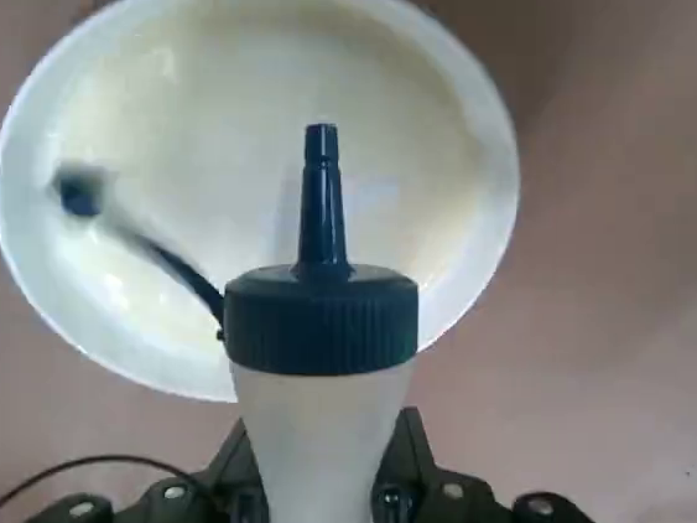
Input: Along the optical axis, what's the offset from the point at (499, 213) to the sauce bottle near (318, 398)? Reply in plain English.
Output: Just about -9.5 centimetres.
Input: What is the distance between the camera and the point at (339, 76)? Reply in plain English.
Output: The depth is 15.9 centimetres.
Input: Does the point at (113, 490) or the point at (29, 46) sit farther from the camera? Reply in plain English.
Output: Probably the point at (113, 490).
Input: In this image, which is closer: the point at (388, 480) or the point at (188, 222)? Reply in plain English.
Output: The point at (388, 480) is the nearer one.
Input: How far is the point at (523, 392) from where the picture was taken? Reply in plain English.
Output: 32.3 centimetres or so.
